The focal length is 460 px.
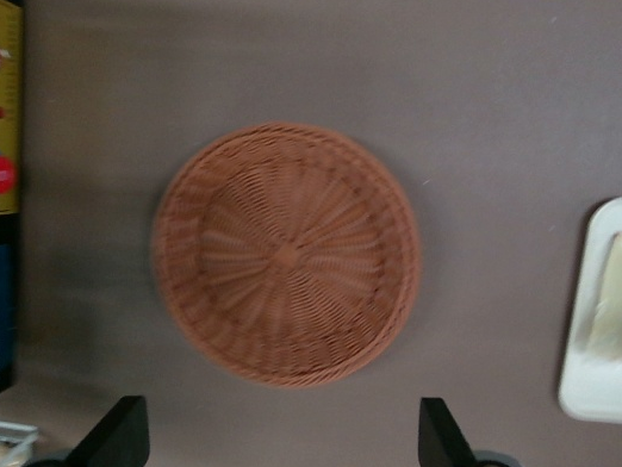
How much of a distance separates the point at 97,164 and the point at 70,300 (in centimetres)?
18.1

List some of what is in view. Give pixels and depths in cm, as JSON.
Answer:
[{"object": "round orange-brown wicker basket", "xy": [287, 254], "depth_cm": 54.0}]

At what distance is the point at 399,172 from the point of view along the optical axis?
0.519 m

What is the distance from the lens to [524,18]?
18.85 inches

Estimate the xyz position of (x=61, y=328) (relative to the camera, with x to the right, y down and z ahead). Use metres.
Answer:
(-0.328, 0.125, 0.606)

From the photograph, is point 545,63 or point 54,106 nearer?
point 545,63

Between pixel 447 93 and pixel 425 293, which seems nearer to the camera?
pixel 447 93

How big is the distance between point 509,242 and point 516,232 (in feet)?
0.043

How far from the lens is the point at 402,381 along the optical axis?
1.847 ft

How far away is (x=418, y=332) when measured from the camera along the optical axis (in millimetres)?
549

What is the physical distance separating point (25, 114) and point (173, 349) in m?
0.334

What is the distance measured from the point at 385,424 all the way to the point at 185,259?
325 mm

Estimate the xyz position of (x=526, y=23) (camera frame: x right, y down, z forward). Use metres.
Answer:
(0.221, -0.216, 0.479)

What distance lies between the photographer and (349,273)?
1.751 ft

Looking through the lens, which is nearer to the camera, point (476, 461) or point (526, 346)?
point (476, 461)

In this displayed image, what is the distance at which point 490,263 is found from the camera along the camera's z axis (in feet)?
1.723

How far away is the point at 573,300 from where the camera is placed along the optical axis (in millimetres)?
521

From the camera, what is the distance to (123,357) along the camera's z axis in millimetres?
603
